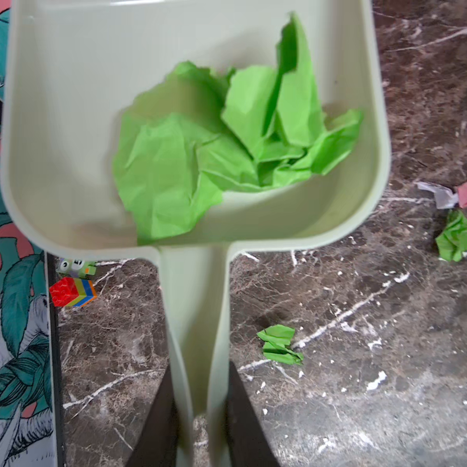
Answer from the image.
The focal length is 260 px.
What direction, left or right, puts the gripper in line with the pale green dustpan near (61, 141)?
left
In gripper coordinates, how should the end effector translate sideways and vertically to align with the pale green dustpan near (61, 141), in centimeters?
left 5.4 centimeters and up 6.9 centimeters
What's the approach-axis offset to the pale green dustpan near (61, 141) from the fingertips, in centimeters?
4.6 centimeters
